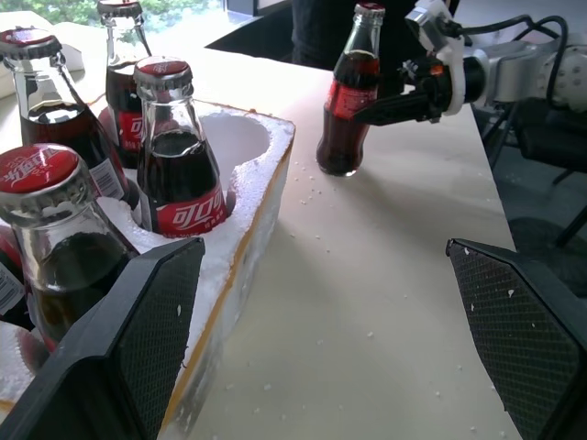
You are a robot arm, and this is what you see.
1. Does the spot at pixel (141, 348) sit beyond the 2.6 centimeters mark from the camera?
Yes.
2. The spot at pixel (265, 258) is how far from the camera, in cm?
31.7 centimeters.
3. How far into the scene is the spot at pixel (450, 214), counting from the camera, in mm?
389 millimeters.
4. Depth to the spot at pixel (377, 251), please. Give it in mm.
338 millimeters.
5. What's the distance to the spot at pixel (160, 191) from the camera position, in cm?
19.6 centimeters.
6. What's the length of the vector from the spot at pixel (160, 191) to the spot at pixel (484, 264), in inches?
6.5 inches.
